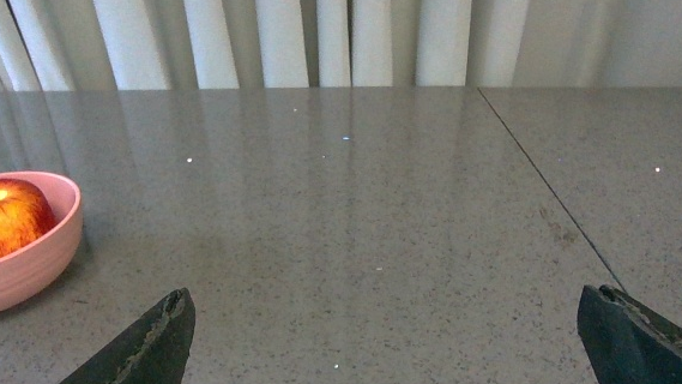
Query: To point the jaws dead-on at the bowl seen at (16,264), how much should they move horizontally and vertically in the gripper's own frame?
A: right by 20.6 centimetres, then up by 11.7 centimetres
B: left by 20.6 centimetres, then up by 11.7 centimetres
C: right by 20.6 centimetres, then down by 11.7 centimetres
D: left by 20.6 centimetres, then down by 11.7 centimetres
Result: D
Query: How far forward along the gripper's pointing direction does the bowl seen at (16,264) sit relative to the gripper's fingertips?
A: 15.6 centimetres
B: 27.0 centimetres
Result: A
